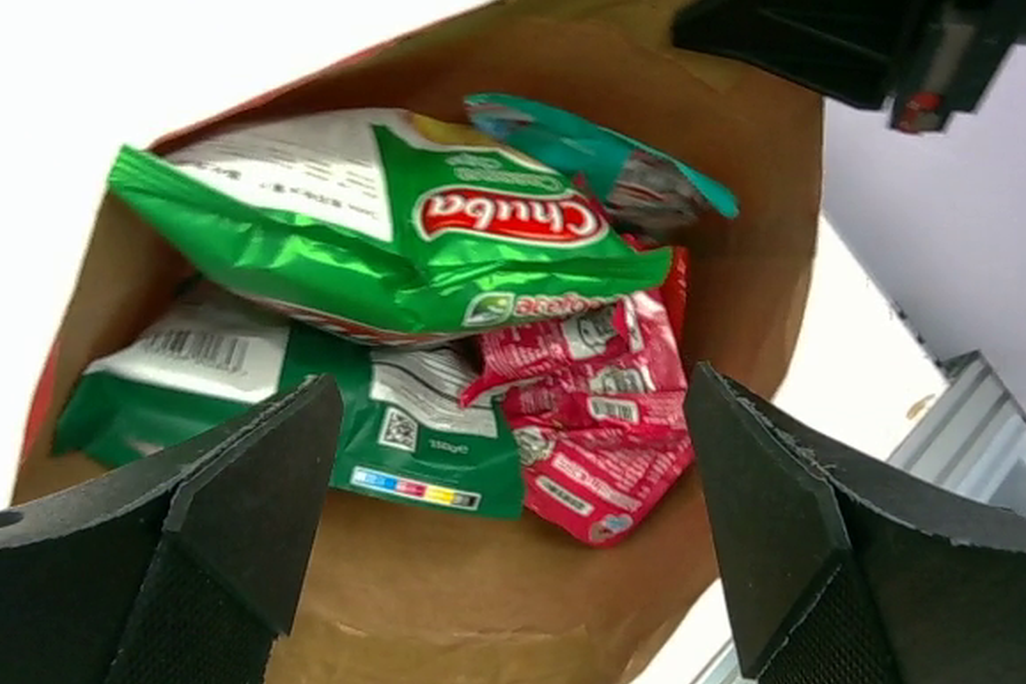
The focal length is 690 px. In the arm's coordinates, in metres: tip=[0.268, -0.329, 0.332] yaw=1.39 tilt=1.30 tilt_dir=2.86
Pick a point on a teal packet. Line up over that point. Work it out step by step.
Teal packet: pixel (654, 194)
Spot straight below the gripper: (345, 566)
Error right in the picture ≈ 0.092 m
Error up in the picture ≈ 0.139 m
Picture right, in the arm's axes = (cos(yaw), sin(yaw)) = (cos(1.39), sin(1.39)) = (0.180, 0.984)
Picture up, in the arm's axes = (-sin(yaw), cos(yaw)) = (-0.984, 0.180)
Move = error right * picture right + error up * picture up = 0.092 * (0.180, 0.984) + 0.139 * (-0.984, 0.180) = (-0.120, 0.116) m
Goal = tip + move = (0.268, -0.329) + (-0.120, 0.116) = (0.148, -0.213) m
Length of the move = sqrt((-0.120)^2 + 0.116^2) = 0.167 m
Lined up to begin with (within 0.02 m)? 0.167 >= 0.02, so no
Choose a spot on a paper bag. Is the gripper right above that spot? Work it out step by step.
Paper bag: pixel (541, 614)
Spot straight below the gripper: (345, 566)
Error right in the picture ≈ 0.069 m
Error up in the picture ≈ -0.030 m
Picture right, in the arm's axes = (cos(yaw), sin(yaw)) = (cos(1.39), sin(1.39)) = (0.180, 0.984)
Picture up, in the arm's axes = (-sin(yaw), cos(yaw)) = (-0.984, 0.180)
Move = error right * picture right + error up * picture up = 0.069 * (0.180, 0.984) + (-0.030) * (-0.984, 0.180) = (0.042, 0.062) m
Goal = tip + move = (0.268, -0.329) + (0.042, 0.062) = (0.310, -0.267) m
Length of the move = sqrt(0.042^2 + 0.062^2) = 0.075 m
Lined up (within 0.02 m)? 0.075 >= 0.02, so no
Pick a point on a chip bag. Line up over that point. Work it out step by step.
Chip bag: pixel (383, 227)
Spot straight below the gripper: (345, 566)
Error right in the picture ≈ -0.026 m, ignoring height (the point only appears right of the landing spot because of the viewpoint)
Error up in the picture ≈ 0.079 m
Picture right, in the arm's axes = (cos(yaw), sin(yaw)) = (cos(1.39), sin(1.39)) = (0.180, 0.984)
Picture up, in the arm's axes = (-sin(yaw), cos(yaw)) = (-0.984, 0.180)
Move = error right * picture right + error up * picture up = -0.026 * (0.180, 0.984) + 0.079 * (-0.984, 0.180) = (-0.082, -0.011) m
Goal = tip + move = (0.268, -0.329) + (-0.082, -0.011) = (0.186, -0.340) m
Length of the move = sqrt((-0.082)^2 + (-0.011)^2) = 0.083 m
Lined up to begin with (within 0.02 m)? 0.083 >= 0.02, so no
